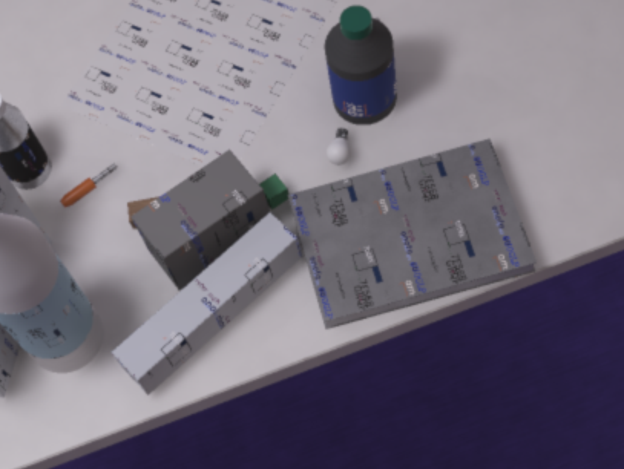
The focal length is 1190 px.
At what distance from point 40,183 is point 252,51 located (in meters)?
0.264

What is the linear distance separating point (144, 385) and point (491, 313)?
3.543 ft

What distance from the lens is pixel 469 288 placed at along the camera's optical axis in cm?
113.4

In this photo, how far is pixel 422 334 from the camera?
2.069 metres

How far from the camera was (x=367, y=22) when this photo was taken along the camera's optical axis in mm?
1117

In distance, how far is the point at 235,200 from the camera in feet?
3.664

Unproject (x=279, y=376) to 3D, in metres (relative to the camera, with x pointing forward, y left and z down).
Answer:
(1.133, 0.031, 0.135)

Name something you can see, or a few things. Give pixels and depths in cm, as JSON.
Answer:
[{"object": "bottle", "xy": [20, 279], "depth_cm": 96.9}, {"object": "block", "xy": [275, 190], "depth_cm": 117.9}, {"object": "bulb", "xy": [339, 147], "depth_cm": 119.0}]

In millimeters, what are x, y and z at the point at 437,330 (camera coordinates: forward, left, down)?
(2070, -218, 166)

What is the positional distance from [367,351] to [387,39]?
0.997m

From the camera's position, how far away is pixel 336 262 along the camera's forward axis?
1.139m

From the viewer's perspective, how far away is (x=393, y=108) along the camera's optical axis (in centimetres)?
122.9

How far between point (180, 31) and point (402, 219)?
343 millimetres

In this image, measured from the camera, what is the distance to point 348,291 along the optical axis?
1.124 m

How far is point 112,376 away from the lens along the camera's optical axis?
3.716ft
